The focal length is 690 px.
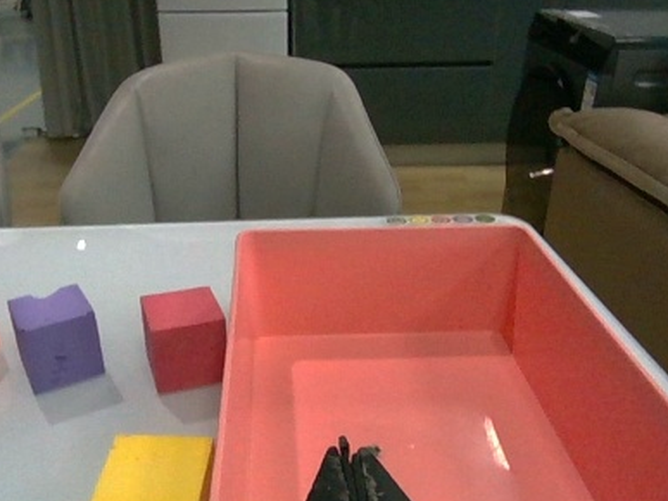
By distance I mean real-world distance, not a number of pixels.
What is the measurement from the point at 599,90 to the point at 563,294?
1.50 meters

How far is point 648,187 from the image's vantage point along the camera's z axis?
55.21 inches

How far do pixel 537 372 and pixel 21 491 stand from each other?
1.297 feet

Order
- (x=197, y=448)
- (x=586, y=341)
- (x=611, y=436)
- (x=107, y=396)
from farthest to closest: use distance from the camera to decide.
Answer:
(x=107, y=396)
(x=586, y=341)
(x=611, y=436)
(x=197, y=448)

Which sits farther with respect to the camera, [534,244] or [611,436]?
[534,244]

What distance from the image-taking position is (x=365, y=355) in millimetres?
601

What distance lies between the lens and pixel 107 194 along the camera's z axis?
93.9cm

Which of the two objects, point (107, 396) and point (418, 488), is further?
point (107, 396)

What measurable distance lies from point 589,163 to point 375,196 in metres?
0.90

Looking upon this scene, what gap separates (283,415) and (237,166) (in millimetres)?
600

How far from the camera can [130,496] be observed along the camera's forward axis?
353mm

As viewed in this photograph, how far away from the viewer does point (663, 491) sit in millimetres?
381

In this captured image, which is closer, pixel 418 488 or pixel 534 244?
pixel 418 488

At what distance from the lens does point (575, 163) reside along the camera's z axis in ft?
5.79

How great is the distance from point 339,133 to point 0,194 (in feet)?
1.62

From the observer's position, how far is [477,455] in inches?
19.28

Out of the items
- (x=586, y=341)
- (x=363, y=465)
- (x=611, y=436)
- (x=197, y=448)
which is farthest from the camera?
(x=586, y=341)

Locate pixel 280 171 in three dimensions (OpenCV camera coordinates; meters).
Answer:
(-0.082, -0.117, 1.043)

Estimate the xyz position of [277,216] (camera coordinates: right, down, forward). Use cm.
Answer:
(-8.8, -5.0, 105.3)

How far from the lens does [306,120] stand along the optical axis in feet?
3.40

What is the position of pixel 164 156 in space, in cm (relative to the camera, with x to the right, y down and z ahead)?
(-25.3, -14.0, 102.1)

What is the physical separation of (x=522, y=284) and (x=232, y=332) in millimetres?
278

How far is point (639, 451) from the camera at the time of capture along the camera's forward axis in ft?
1.33
